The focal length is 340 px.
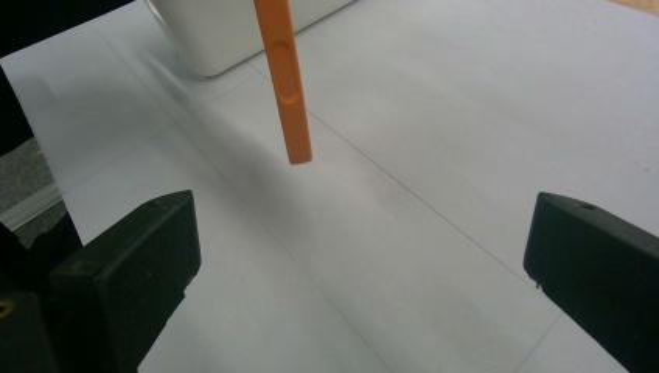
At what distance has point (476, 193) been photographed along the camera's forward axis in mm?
232

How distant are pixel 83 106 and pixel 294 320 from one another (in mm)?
301

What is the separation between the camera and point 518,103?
27.2cm

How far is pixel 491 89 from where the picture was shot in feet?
0.931

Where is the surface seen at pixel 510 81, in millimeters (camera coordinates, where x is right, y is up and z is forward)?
(154, 89, 286)

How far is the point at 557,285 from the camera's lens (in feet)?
0.275

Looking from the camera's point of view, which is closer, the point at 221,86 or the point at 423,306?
the point at 423,306

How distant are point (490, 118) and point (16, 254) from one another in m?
0.550

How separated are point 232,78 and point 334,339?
0.839ft

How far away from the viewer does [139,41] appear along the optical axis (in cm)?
38.2

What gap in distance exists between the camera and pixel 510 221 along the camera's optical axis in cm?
21.8

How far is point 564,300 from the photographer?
0.082 m

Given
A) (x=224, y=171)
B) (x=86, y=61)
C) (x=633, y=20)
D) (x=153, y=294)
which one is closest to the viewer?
(x=153, y=294)

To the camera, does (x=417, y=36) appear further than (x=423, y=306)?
Yes

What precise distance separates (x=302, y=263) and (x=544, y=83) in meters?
0.248

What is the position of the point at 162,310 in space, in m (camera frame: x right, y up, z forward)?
(-0.036, -0.027, 0.073)

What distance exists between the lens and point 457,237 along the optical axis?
0.711ft
